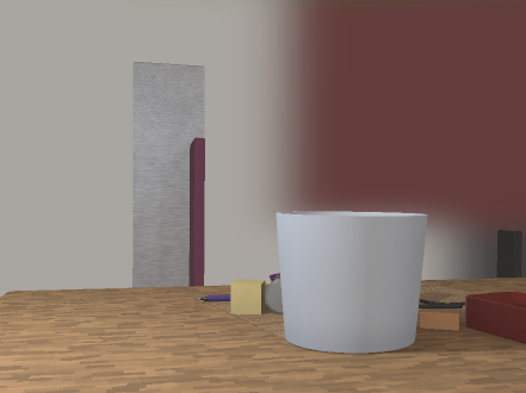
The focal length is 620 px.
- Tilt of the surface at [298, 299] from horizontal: 85 degrees
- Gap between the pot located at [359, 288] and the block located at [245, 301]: 97 millimeters
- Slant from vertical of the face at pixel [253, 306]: 0 degrees
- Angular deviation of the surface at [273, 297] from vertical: 0 degrees
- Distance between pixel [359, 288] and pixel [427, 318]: 176 millimeters
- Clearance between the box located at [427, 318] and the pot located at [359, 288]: 26 millimeters
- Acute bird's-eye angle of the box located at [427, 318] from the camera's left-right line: 20 degrees
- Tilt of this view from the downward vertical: 90 degrees
